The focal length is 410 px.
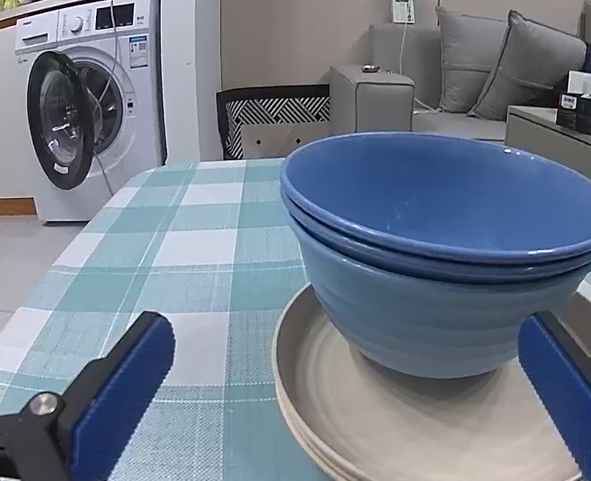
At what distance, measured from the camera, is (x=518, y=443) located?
0.521ft

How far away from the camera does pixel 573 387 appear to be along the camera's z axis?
75mm

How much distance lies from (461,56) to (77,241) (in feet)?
5.307

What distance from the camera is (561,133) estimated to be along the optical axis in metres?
0.746

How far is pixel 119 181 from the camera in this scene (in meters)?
1.455

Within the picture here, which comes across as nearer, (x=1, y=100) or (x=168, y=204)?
(x=168, y=204)

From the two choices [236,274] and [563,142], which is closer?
[236,274]

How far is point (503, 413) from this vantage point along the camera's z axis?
17.7cm

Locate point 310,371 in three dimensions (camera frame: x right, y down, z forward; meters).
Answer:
(0.007, 0.070, 0.213)

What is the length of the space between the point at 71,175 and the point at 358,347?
1.339 metres

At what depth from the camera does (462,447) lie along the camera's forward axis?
163 millimetres

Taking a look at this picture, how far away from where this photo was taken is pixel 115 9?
3.853 feet

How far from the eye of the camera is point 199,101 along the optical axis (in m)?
1.414

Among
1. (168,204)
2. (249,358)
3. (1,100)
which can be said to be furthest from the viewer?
(1,100)

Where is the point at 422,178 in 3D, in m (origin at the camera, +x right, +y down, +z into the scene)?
(0.083, -0.040, 0.260)

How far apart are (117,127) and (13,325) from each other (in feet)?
4.121

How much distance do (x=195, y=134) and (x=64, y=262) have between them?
1.142 m

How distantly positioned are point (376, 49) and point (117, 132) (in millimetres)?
1151

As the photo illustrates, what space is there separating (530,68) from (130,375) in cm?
163.1

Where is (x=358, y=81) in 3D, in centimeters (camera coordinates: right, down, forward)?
(17.7, -45.9, 112.5)

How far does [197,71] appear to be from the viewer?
4.484 feet

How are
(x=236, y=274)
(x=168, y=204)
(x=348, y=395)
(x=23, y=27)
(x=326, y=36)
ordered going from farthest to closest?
(x=326, y=36) > (x=23, y=27) > (x=168, y=204) > (x=236, y=274) > (x=348, y=395)

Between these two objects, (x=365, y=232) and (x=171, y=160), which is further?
(x=171, y=160)
